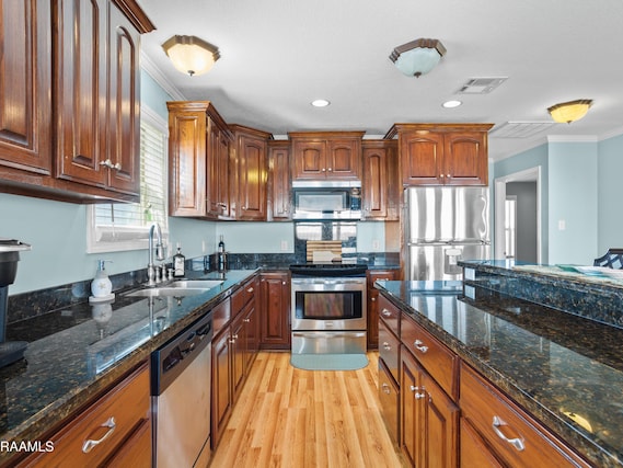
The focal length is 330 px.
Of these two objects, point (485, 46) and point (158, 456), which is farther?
point (485, 46)

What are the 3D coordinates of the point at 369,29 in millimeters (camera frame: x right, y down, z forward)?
(331, -1172, 1897)

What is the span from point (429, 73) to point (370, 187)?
4.71ft

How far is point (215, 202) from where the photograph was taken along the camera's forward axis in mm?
2714

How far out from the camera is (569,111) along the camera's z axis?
2924 millimetres

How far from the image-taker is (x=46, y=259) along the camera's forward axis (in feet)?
4.57

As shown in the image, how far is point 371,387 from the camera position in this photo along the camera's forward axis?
2.64 meters

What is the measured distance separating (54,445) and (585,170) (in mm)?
5365

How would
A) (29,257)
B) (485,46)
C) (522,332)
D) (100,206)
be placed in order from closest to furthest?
(522,332)
(29,257)
(100,206)
(485,46)

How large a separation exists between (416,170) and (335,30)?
1.87 meters

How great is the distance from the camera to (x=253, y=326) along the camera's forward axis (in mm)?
3047

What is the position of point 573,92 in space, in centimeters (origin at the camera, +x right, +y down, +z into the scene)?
(219, -118, 280)

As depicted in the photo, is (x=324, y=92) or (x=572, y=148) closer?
(x=324, y=92)

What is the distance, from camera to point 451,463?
1101 millimetres

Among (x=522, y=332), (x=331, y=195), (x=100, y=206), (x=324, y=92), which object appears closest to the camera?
(x=522, y=332)

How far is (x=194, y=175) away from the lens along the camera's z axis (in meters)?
2.51

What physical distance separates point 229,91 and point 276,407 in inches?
97.0

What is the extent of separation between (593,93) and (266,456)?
12.2 feet

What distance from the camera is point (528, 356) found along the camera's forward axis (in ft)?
2.89

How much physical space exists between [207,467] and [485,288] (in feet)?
5.92

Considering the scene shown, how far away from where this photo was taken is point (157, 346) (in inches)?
42.6

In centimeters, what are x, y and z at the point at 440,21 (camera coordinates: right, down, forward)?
(71, -118, 184)

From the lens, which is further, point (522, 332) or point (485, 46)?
point (485, 46)
